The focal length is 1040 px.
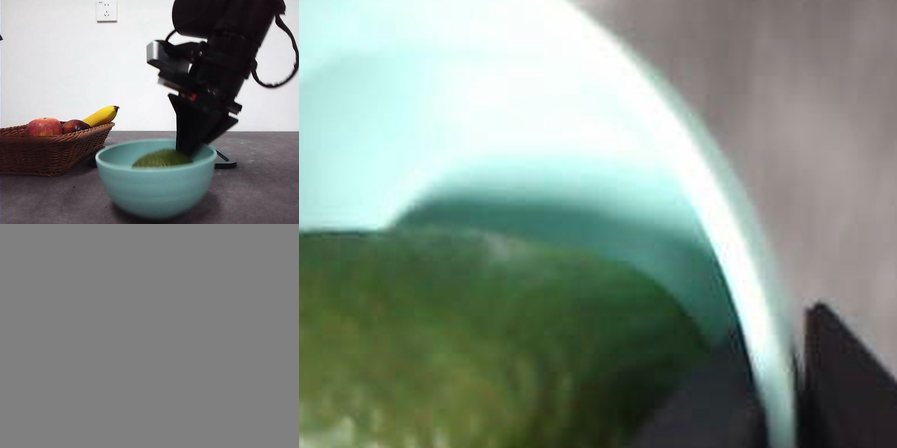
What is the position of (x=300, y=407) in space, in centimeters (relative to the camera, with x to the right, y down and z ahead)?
(-3.2, 2.0, 12.6)

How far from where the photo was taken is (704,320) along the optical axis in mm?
147

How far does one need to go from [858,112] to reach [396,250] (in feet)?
0.300

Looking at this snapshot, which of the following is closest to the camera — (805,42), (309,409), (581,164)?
(309,409)

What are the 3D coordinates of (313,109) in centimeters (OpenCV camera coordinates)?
(-4.1, -1.7, 16.0)

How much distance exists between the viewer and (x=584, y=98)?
145 mm

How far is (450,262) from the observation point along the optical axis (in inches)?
5.37

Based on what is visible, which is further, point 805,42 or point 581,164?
point 805,42

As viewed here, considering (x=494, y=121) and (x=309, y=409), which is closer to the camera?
(x=309, y=409)

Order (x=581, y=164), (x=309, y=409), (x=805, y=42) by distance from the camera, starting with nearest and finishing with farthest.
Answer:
(x=309, y=409) → (x=581, y=164) → (x=805, y=42)

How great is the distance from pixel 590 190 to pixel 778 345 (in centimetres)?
5.9

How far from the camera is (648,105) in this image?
0.335ft

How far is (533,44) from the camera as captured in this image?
14.2 centimetres

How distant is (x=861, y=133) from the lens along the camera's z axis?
190mm

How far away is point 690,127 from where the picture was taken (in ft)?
0.345

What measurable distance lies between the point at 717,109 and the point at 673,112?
0.098m

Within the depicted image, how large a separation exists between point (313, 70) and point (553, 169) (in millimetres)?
36

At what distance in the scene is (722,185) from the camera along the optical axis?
0.102 m

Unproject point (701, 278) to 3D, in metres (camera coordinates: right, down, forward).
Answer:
(0.014, 0.008, 0.146)

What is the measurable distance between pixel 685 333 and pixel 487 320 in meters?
0.026

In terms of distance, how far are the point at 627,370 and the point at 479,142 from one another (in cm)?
4.6

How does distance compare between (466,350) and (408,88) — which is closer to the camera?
(466,350)

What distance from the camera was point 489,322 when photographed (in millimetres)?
129
